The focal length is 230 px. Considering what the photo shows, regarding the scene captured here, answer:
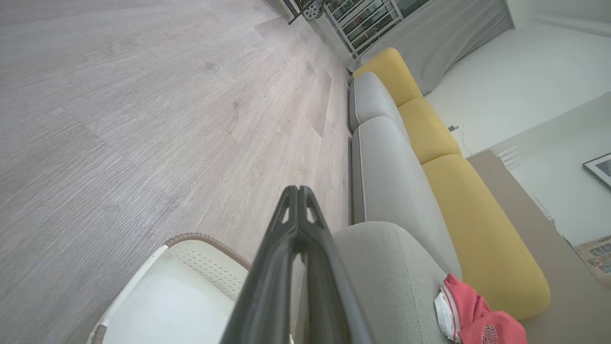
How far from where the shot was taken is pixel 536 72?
2188mm

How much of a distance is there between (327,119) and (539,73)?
2.26 meters

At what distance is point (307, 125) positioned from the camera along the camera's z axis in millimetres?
1343

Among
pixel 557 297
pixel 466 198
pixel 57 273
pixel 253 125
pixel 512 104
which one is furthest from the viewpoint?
pixel 512 104

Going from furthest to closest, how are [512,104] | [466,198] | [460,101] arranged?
[460,101], [512,104], [466,198]

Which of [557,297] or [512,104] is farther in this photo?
[512,104]

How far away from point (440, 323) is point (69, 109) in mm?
900

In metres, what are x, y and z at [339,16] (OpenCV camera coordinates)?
(0.523, -2.144, 3.361)

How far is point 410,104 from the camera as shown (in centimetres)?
268.2

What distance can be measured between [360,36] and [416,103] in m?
1.54

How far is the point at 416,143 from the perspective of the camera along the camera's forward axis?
2124 mm

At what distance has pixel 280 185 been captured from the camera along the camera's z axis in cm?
88.6

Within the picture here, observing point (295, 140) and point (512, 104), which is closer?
point (295, 140)

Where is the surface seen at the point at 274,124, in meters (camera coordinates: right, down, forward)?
(-0.131, -0.179, 1.055)

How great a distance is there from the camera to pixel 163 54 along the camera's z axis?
2.364 feet

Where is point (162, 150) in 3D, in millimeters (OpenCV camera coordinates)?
(-350, -34, 574)

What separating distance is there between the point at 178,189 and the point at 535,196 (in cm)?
238.8

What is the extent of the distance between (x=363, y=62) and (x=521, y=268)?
2.92 meters

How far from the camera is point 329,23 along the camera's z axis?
10.843ft

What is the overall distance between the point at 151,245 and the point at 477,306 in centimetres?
72.9

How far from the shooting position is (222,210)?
0.63 meters

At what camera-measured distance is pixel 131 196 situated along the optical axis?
474 mm

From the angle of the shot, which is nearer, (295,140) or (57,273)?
(57,273)
